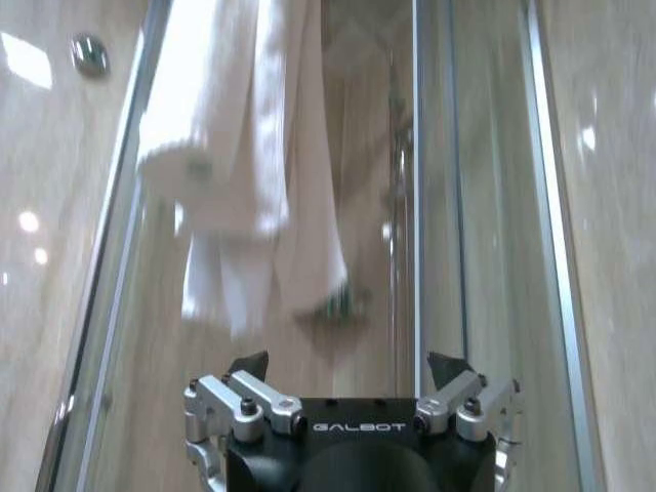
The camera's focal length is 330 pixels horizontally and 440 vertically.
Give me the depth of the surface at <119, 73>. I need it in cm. 88.4 centimeters
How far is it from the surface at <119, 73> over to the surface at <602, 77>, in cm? 110.7 centimeters
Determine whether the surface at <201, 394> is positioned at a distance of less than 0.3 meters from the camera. yes
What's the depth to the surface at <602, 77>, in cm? 60.8 centimeters
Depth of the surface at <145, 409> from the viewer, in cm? 83.5 centimeters
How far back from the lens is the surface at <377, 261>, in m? 1.080 meters
